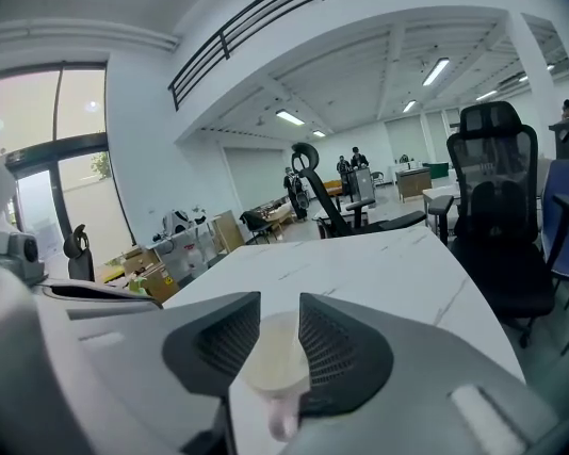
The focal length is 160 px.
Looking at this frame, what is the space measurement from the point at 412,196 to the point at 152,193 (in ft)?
17.493

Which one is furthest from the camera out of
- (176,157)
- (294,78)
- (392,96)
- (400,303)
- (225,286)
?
(392,96)

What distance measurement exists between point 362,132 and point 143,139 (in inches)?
224.47

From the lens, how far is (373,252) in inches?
14.78

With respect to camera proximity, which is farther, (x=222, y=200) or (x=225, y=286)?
(x=222, y=200)

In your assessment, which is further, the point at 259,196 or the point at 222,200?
the point at 259,196

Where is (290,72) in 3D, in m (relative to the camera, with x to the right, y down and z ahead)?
(0.102, -2.259, 1.771)

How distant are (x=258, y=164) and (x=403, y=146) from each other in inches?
177.58

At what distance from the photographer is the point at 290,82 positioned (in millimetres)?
2031

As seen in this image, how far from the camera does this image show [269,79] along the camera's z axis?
1.739m

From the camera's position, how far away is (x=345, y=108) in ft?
11.367

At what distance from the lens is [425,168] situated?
2.796 meters

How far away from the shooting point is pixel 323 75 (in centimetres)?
194.7

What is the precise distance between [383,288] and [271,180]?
16.668ft

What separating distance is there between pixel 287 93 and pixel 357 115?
2.981 metres

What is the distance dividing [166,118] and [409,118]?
627.7cm

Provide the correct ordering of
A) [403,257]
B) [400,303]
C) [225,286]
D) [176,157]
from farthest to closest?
[176,157] > [225,286] > [403,257] > [400,303]

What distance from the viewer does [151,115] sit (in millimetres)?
1962

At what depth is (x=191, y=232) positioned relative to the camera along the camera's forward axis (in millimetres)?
2383

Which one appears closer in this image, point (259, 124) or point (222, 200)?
point (259, 124)

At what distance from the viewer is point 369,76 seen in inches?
80.88

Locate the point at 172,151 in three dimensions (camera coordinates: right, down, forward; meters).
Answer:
(-2.053, -1.355, 2.377)

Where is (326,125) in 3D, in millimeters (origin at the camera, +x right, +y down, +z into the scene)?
(1349, -3201, 4422)
